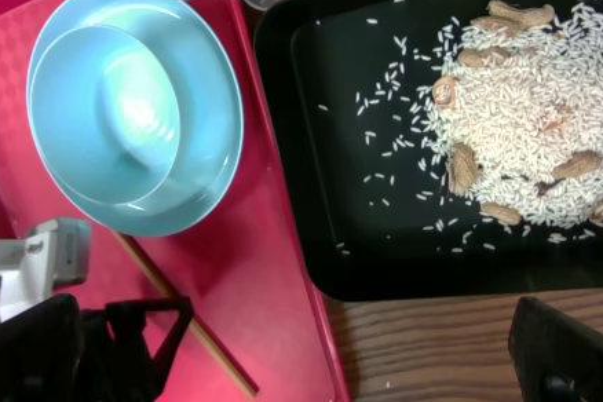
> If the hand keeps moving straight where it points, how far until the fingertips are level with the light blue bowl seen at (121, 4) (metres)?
About 0.257 m.
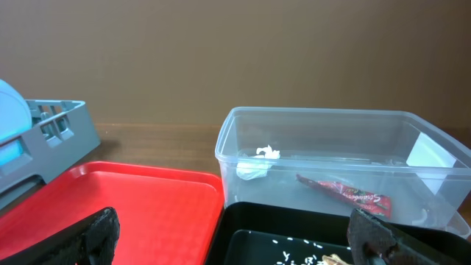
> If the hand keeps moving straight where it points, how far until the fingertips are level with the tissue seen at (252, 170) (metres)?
About 0.175 m.
